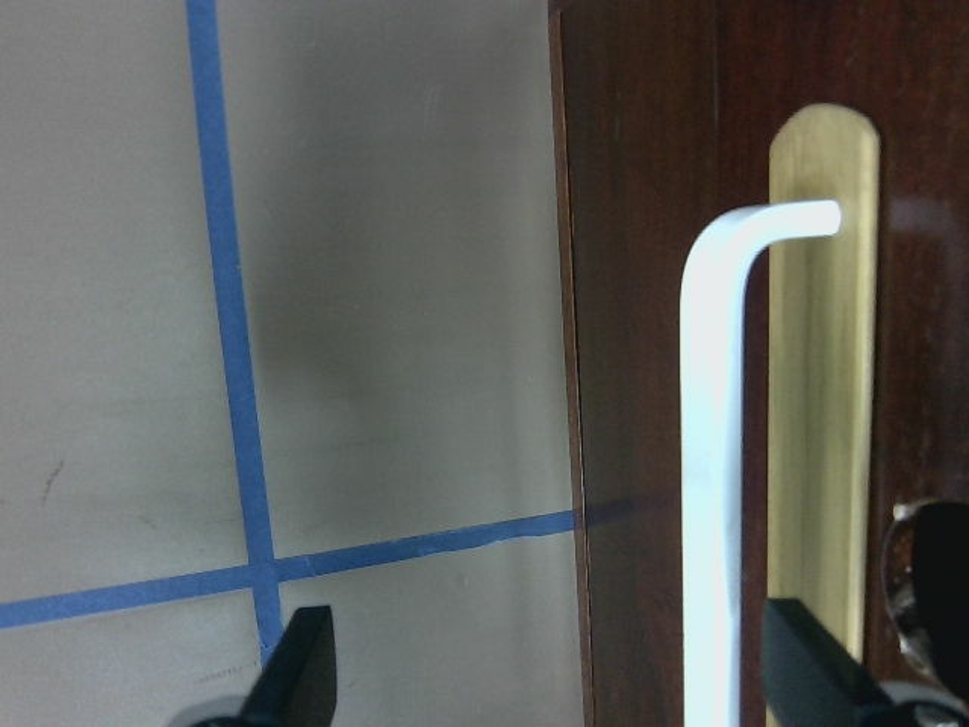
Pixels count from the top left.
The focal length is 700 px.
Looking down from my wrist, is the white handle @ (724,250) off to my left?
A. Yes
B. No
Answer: B
